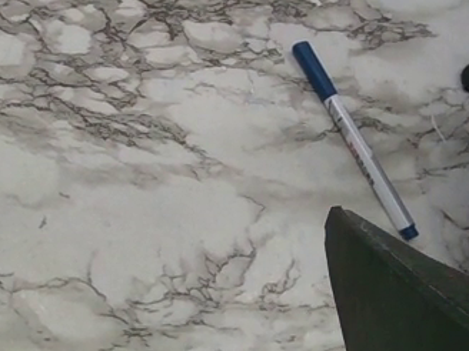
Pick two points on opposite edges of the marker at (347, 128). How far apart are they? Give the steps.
True size: about 14.2 cm
Edge pixels: (298, 43), (412, 239)
Size in pixels = sqrt((412 - 298)^2 + (239 - 43)^2) = 227 px
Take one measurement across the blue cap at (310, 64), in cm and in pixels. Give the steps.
True size: about 4.0 cm
Edge pixels: (298, 43), (328, 96)
Size in pixels = sqrt((328 - 298)^2 + (96 - 43)^2) = 61 px
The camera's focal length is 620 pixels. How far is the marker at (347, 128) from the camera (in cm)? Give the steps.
Distance = focal length * true size / size in pixels = 620 * 14.2 / 227 = 38.8 cm
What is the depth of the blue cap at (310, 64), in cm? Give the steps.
Distance = focal length * true size / size in pixels = 620 * 4.0 / 61 = 40.7 cm
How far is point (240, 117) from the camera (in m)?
0.385
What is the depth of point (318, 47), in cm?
41.6
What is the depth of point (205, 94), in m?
0.386
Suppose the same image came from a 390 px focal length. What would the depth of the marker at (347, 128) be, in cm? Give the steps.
Distance = focal length * true size / size in pixels = 390 * 14.2 / 227 = 24.4 cm
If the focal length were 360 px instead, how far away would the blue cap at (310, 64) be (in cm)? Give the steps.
Distance = focal length * true size / size in pixels = 360 * 4.0 / 61 = 23.6 cm
